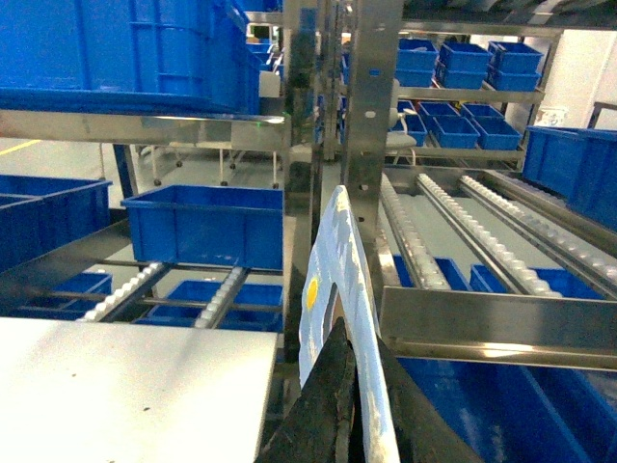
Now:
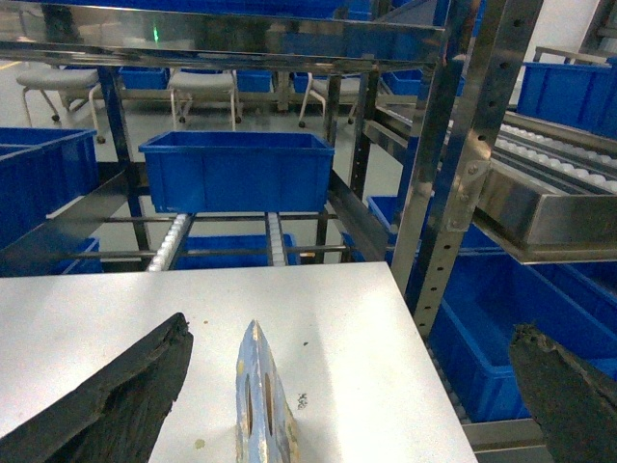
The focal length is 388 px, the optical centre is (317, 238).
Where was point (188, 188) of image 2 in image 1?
[162, 239]
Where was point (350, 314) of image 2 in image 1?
[205, 386]
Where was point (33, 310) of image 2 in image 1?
out of view
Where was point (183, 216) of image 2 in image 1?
[155, 265]
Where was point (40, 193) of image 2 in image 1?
[37, 236]
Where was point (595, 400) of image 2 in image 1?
on the gripper
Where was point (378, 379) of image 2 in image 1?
out of view
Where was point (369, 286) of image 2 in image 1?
[244, 359]
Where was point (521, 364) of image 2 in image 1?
on the gripper
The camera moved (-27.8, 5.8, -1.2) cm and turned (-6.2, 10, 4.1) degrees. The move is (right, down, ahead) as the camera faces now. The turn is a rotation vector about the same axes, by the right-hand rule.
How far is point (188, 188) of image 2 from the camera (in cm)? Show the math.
Match in image 1: (162, 239)
Lens distortion: small
Corrected for the turn = (162, 239) rotated by (6.2, -10, -4.1) degrees = (75, 210)
Disparity in x = 75 − 188 = -113 px
Pixels from centre = 75 − 317 = -242 px
Depth = (focal length × move right − pixels from centre × move ahead) / disparity = (388 × (-27.8) − (-242) × (-1.2)) / (-113) = (-10786.4 − 290.4) / (-113) = -11076.8 / (-113) = 98.0 cm
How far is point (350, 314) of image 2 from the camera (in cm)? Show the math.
Match in image 1: (205, 386)
Lens distortion: small
Corrected for the turn = (205, 386) rotated by (6.2, -10, -4.1) degrees = (143, 358)
Disparity in x = 143 − 350 = -207 px
Pixels from centre = 143 − 317 = -174 px
Depth = (focal length × move right − pixels from centre × move ahead) / disparity = (388 × (-27.8) − (-174) × (-1.2)) / (-207) = (-10786.4 − 208.8) / (-207) = -10995.2 / (-207) = 53.1 cm
